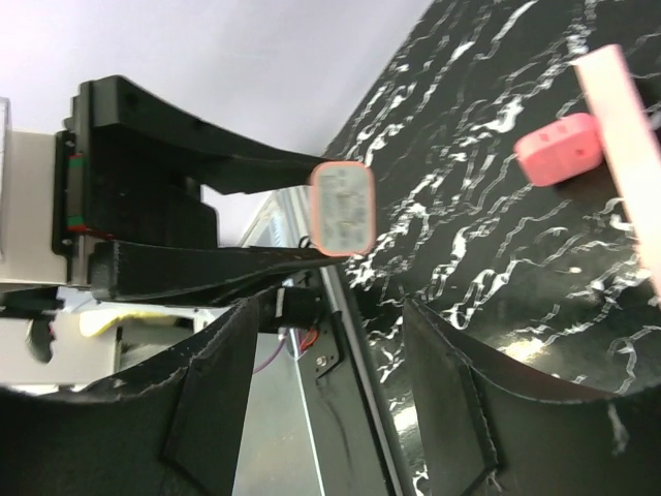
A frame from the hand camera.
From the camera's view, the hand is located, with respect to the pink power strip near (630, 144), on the left.
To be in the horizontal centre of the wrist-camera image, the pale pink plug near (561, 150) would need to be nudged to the left.
